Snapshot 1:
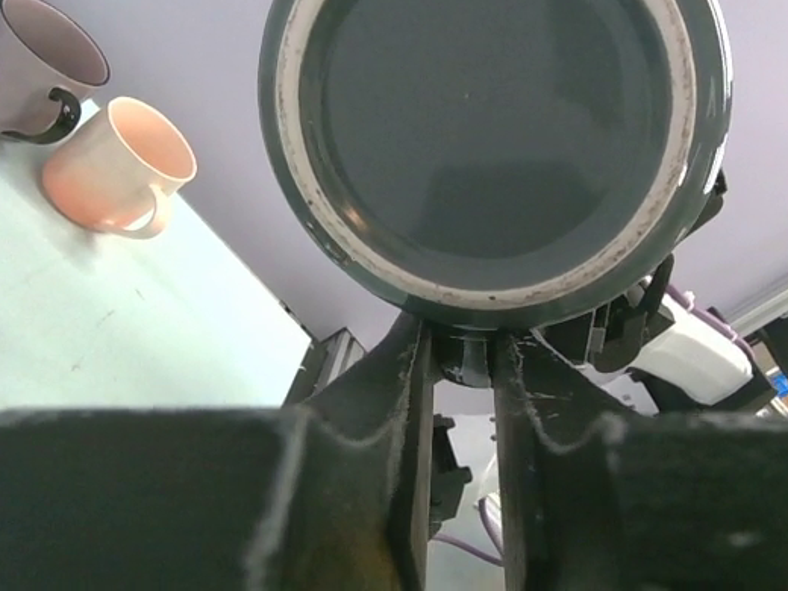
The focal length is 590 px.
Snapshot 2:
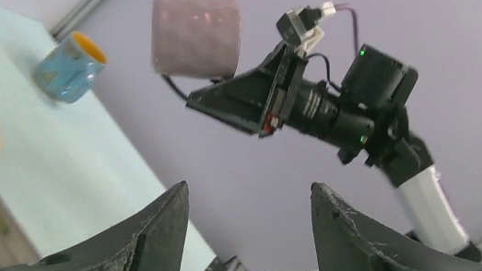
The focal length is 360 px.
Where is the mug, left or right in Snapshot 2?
Left.

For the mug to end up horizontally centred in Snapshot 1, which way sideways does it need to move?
Right.

